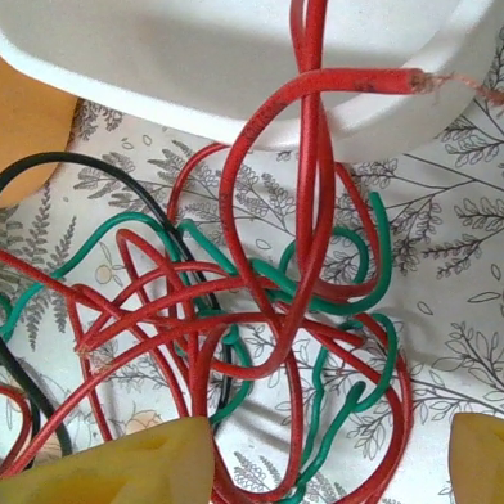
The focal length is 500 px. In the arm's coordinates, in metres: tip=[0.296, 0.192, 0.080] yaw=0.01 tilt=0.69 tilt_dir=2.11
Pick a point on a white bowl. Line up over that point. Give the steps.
White bowl: pixel (165, 31)
Where the gripper would land: (412, 393)
Gap right in the image ≈ -0.091 m
Gap up in the image ≈ 0.137 m
Image right, in the arm's axes = (cos(yaw), sin(yaw)) = (cos(0.01), sin(0.01)) = (1.000, 0.010)
Image up, in the arm's axes = (-sin(yaw), cos(yaw)) = (-0.010, 1.000)
Move = gap right × image right + gap up × image up = -0.091 × (1.000, 0.010) + 0.137 × (-0.010, 1.000) = (-0.092, 0.136) m
Target = tip + move = (0.296, 0.192) + (-0.092, 0.136) = (0.204, 0.328) m
Length of the move = √((-0.092)² + 0.136²) = 0.164 m
Already lined up (within 0.02 m)? 0.164 ≥ 0.02, so no
